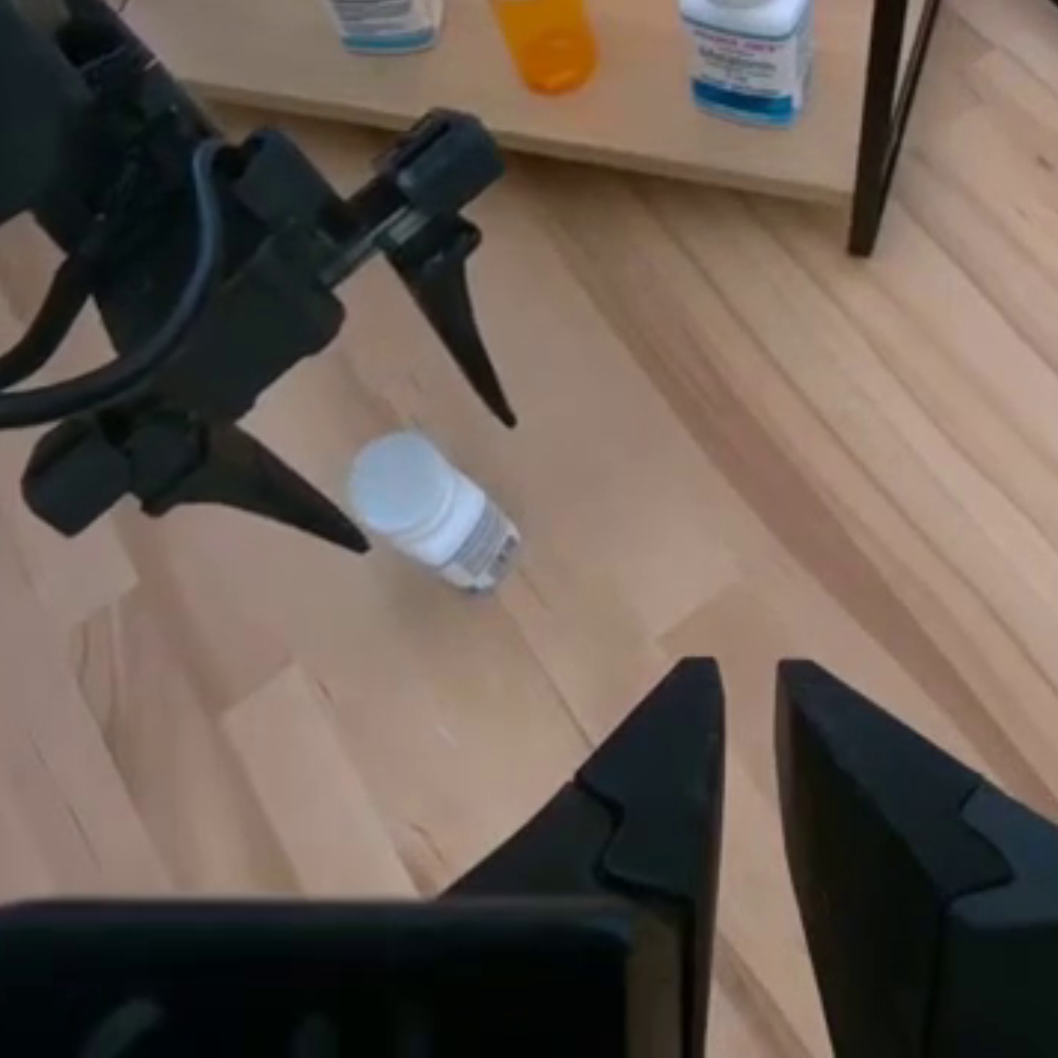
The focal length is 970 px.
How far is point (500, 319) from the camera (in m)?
0.467
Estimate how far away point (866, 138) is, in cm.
37.2
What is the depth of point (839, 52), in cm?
43.2
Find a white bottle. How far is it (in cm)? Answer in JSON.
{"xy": [753, 75], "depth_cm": 39.7}
